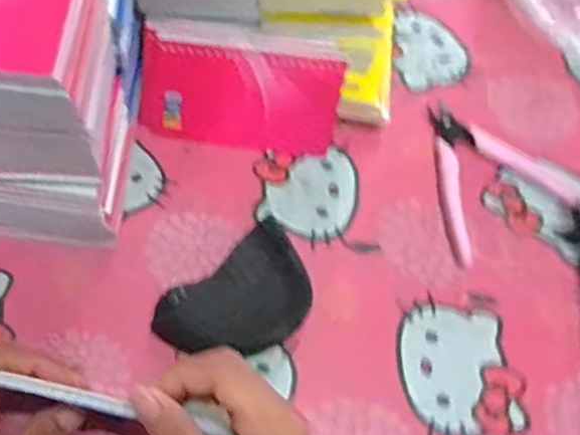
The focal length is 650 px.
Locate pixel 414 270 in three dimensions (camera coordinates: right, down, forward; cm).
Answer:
(7.9, 3.4, 47.1)

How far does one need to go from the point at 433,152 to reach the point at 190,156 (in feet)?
0.594

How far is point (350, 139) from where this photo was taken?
0.505 m

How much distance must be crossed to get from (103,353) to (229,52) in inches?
8.50

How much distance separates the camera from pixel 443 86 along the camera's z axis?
54.3 cm

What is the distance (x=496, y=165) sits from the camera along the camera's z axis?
51.8cm

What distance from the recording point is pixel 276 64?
44.6 cm

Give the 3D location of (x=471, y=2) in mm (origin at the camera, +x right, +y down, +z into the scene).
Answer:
(154, -189, 597)

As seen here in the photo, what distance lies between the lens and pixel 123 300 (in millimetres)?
426

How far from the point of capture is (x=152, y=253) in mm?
440

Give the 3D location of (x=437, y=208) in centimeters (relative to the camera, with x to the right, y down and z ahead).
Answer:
(10.0, -0.8, 49.5)

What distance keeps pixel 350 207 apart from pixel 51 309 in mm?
219

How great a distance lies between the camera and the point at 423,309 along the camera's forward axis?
0.461 m

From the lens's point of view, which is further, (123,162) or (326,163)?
(326,163)

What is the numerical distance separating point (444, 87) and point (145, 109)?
0.782ft

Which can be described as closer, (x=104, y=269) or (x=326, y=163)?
(x=104, y=269)

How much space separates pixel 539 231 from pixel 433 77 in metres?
0.142

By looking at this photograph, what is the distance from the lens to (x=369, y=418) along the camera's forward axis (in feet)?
1.389

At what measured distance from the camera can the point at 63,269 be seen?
0.425m

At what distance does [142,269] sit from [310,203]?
12.9cm
